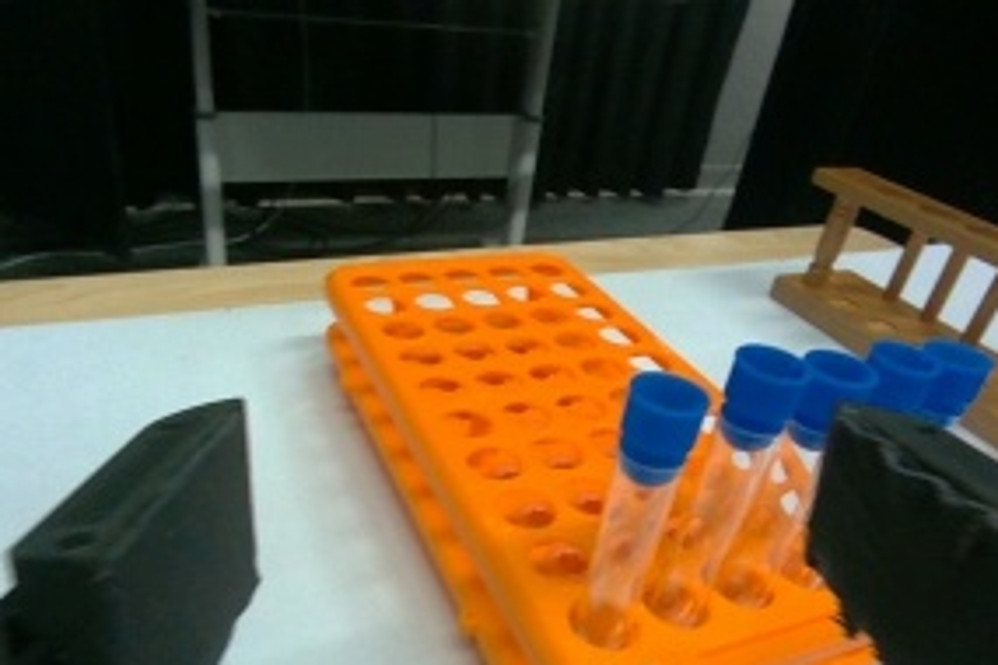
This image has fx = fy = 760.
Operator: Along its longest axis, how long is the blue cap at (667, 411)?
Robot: Best guess, 2.3 cm.
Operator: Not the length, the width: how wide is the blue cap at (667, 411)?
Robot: 1.5 cm or so.
